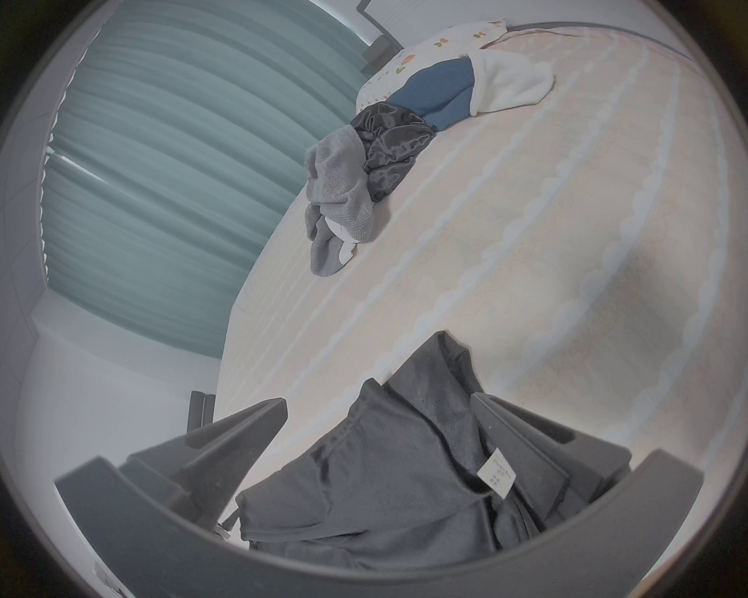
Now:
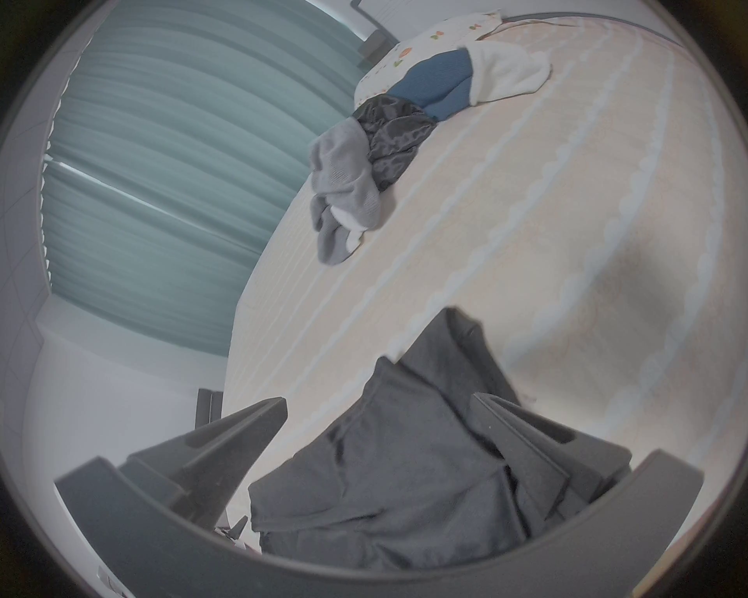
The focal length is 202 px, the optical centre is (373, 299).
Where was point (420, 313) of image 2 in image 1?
[408, 334]
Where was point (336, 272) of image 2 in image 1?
[327, 283]
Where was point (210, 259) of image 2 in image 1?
[207, 262]
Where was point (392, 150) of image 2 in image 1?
[389, 160]
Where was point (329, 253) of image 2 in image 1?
[322, 263]
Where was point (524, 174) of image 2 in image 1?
[522, 190]
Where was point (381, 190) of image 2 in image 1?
[376, 202]
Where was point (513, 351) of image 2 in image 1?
[501, 380]
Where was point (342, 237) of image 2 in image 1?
[335, 247]
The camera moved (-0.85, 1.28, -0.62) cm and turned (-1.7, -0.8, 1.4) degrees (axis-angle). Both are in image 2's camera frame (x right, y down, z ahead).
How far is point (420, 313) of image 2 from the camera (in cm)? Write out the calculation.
Same point in image 1: (408, 334)
Lens distortion: small
Without the rotation = (408, 334) rotated by (1.7, 0.8, -1.4) degrees = (412, 327)
Shift in y = 327 - 313 = 14 px
Pixels from centre = 327 - 299 = 28 px
Depth = (focal length * move down - pixels from centre * move ahead) / shift = (202 * 1.28 - 28 * (-0.62)) / 14 = (258.56 - (-17.36)) / 14 = 275.92 / 14 = 19.7 cm
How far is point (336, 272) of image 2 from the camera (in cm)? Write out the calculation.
Same point in image 1: (327, 283)
Lens distortion: small
Without the rotation = (327, 283) rotated by (1.7, 0.8, -1.4) degrees = (329, 278)
Shift in x = 329 - 336 = -7 px, too small to triangulate
Depth: about 34.3 cm
